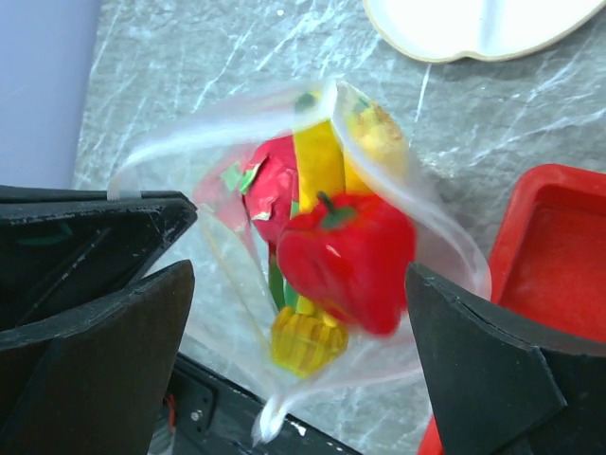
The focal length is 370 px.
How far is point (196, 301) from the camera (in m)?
0.47
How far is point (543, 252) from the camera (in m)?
0.30
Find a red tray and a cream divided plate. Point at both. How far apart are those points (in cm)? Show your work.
Red tray: at (547, 256), depth: about 29.9 cm
Cream divided plate: at (430, 30), depth: about 32.3 cm
Offset in the image plane: about 21.4 cm
Depth offset = 32.3 - 29.9 = 2.4 cm
Straight-line distance = sqrt(offset in the image plane^2 + depth offset^2) = sqrt(21.4^2 + 2.4^2) = 21.5 cm
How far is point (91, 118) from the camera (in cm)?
56.0
